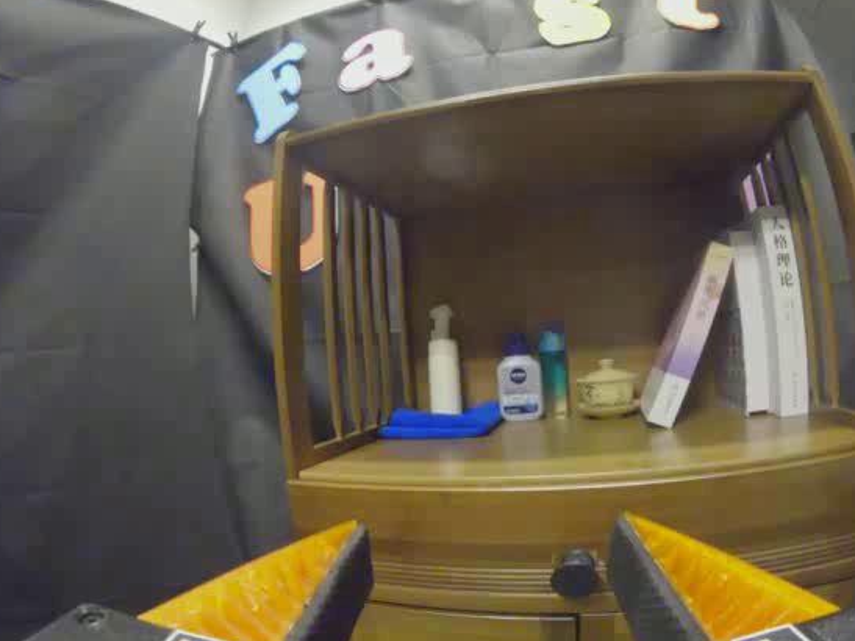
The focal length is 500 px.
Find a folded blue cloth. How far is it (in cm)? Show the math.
Pixel: (441, 422)
Edges: (381, 427), (503, 418)
Span in the image = √((503 - 381)² + (427 - 418)²) = 122 px
Physical span ≈ 15.9 cm
Distance = focal length × physical span / span in the image = 500 × 15.9 / 122 = 65.2 cm
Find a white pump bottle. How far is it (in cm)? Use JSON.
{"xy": [444, 360], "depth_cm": 73.6}
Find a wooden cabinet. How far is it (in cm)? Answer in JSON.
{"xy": [571, 477], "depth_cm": 40.1}
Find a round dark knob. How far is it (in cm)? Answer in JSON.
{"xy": [575, 572], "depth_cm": 33.9}
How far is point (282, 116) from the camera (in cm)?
123.2
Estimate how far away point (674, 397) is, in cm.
54.2
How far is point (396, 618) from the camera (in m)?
0.41
